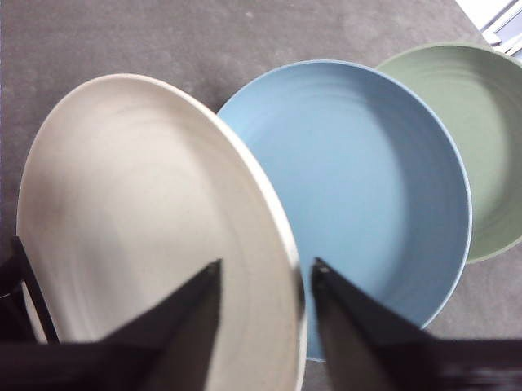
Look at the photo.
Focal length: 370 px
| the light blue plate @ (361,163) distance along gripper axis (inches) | 5.1 |
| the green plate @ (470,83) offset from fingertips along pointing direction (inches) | 8.8 |
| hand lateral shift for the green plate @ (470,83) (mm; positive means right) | 177 |
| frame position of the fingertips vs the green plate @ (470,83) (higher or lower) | lower |
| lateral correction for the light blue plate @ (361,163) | right |
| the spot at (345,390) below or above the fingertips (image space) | below |
